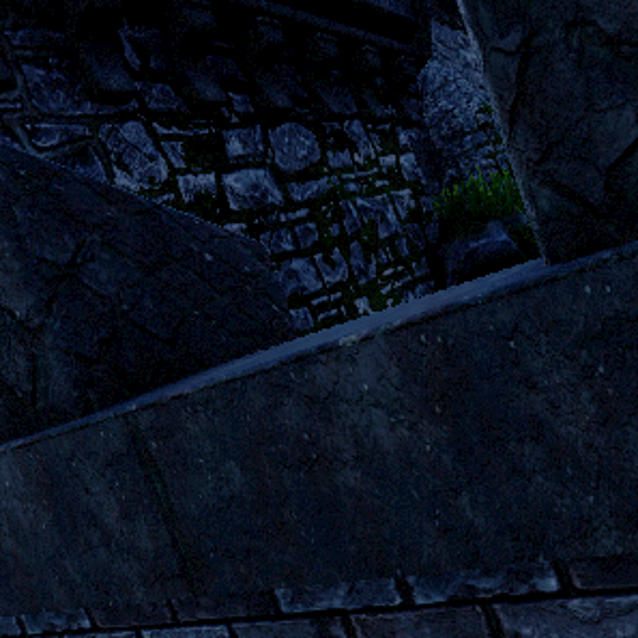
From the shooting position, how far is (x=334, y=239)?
7.39 meters

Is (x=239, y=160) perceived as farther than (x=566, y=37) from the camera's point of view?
Yes

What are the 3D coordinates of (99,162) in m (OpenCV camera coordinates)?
(-1.53, -1.12, 5.31)

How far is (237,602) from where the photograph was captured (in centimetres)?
179

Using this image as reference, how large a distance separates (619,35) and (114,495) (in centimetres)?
166

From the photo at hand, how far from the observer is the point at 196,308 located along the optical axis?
9.58ft

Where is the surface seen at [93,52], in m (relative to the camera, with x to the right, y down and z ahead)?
(-1.59, -1.93, 5.40)

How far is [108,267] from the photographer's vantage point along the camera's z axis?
2.65 m

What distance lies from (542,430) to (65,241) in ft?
6.22

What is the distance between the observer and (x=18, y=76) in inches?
197

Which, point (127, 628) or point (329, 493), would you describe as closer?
point (329, 493)

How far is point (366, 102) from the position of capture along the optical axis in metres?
8.54

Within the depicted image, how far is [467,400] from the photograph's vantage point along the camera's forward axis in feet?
4.24

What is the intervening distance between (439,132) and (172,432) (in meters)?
16.3

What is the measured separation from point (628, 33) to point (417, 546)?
1108 millimetres

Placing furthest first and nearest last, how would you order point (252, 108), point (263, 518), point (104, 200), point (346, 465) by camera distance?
point (252, 108), point (104, 200), point (263, 518), point (346, 465)

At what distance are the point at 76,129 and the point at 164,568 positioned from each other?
408cm

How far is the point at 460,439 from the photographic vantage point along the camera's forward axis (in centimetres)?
132

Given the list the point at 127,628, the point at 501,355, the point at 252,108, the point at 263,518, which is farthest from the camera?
the point at 252,108

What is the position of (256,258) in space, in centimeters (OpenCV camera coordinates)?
(-26, -27, 330)

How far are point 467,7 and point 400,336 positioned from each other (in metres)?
0.71

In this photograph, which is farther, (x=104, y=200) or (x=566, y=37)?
(x=104, y=200)

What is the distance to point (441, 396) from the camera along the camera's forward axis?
1322mm
